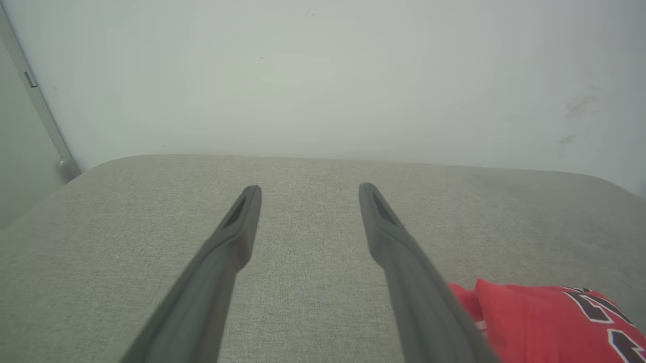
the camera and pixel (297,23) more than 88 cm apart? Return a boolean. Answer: False
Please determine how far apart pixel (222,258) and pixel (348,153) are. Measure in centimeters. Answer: It's about 61.9 cm.
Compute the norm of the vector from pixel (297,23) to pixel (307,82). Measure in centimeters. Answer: 12.2 cm or so.
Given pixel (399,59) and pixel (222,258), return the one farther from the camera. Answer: That's pixel (399,59).
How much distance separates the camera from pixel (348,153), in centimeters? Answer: 67.6 cm.
